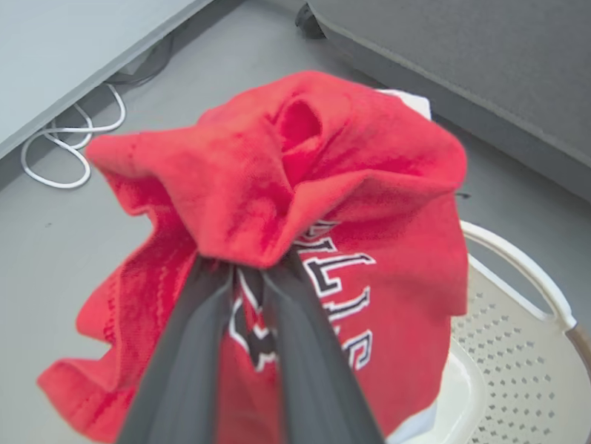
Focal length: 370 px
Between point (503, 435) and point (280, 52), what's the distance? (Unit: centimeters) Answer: 60.9
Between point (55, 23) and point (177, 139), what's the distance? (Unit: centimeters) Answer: 54.3
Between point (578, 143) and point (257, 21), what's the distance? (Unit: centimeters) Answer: 56.4
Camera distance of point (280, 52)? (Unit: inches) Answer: 25.0
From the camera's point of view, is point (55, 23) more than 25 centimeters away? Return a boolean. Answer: true
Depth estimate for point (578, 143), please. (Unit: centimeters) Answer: 35.3
